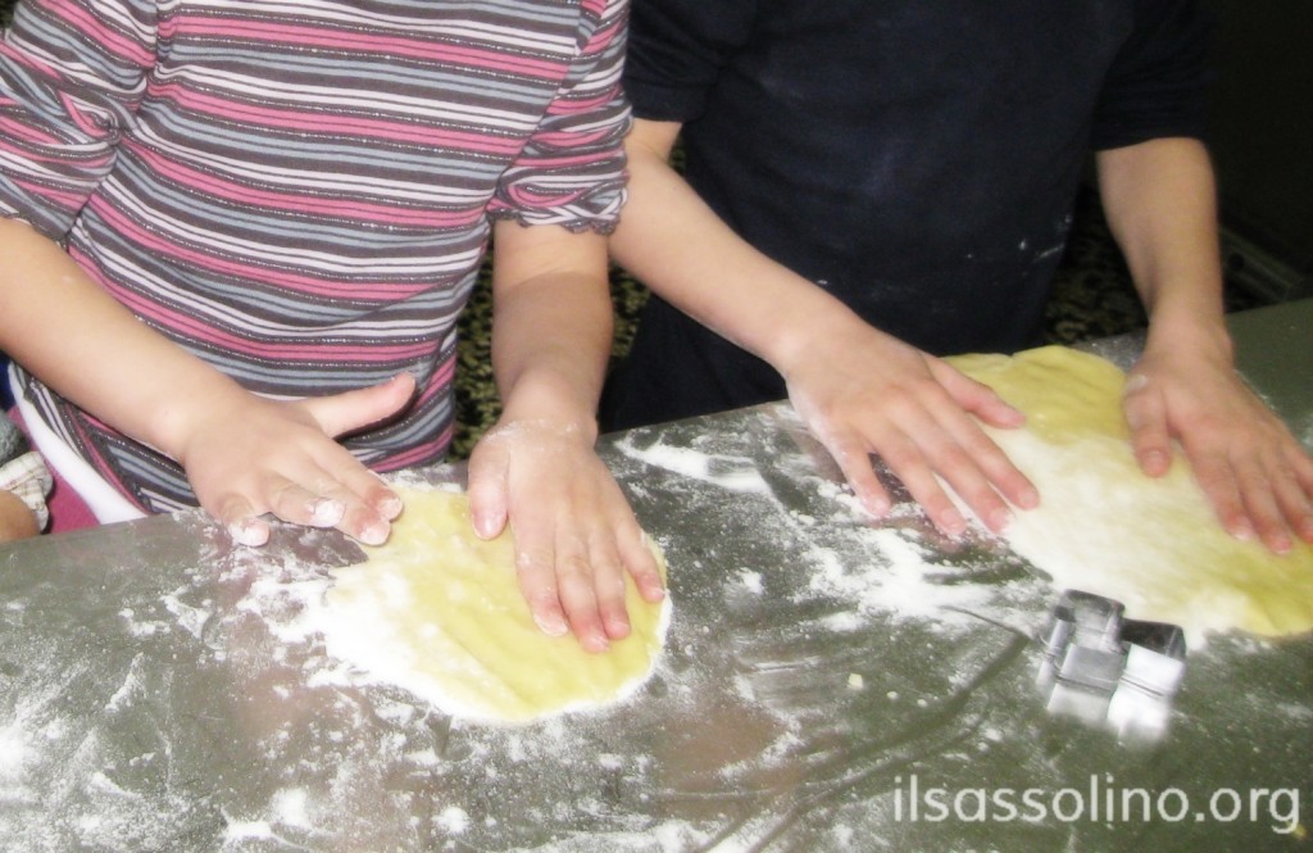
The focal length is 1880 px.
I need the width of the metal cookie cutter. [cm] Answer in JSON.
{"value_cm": 6.7}
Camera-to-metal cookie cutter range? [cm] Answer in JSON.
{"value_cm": 85.3}
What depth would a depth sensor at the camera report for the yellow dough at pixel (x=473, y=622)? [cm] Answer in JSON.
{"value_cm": 85.5}
